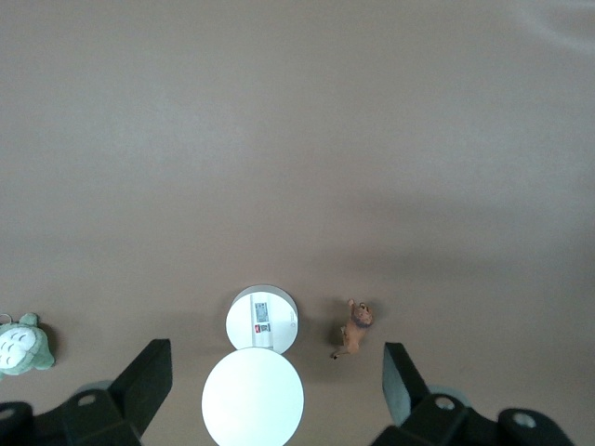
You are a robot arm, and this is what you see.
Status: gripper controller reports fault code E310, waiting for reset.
Prompt: The grey-green plush @ column 20, row 345 — depth?
Response: 56.4 centimeters

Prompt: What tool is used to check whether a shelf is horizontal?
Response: A spirit level.

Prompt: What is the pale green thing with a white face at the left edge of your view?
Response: It is a small plush toy.

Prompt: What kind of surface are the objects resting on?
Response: A plain, smooth greyish-beige surface.

Prompt: How far off is the spot @ column 353, row 327 from the grey-green plush @ column 20, row 345?
Response: 52.6 centimeters

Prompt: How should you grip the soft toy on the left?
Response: Gently, around its soft body.

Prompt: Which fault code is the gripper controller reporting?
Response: The gripper controller is reporting fault code E310.

Prompt: Tell me if the spot at column 59, row 361 is nearer to the camera than 200 centimeters. Reply YES or NO.
Response: YES

